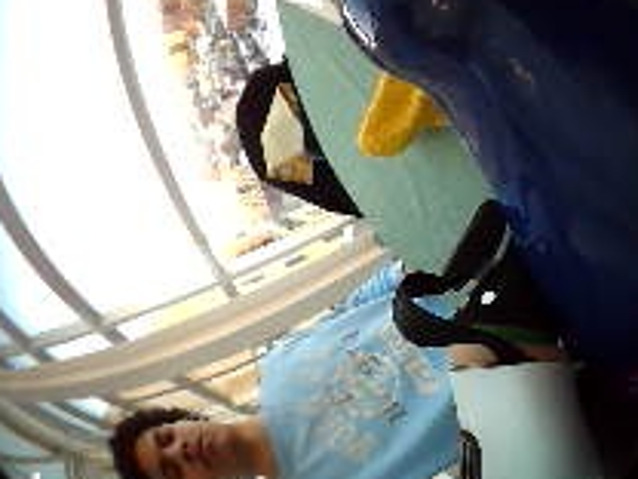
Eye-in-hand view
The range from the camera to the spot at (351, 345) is 44.5 cm.
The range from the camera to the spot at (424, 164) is 26.0 cm.
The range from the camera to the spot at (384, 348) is 40.4 cm.
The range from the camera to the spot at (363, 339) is 44.3 cm.
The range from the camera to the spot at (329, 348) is 46.6 cm.
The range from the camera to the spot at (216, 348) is 145.3 cm.
